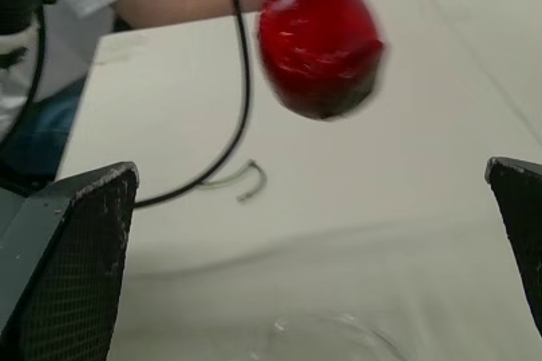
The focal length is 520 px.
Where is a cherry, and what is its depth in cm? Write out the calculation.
Pixel: (321, 47)
Edges: (265, 69), (374, 25)
Size in pixels = √((374 - 265)² + (69 - 25)²) = 118 px
Actual size ≈ 2.2 cm
Distance from the camera = focal length · actual size / size in pixels = 520 · 2.2 / 118 = 9.7 cm
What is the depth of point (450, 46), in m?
0.523
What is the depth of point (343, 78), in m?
0.096
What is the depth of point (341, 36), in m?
0.095
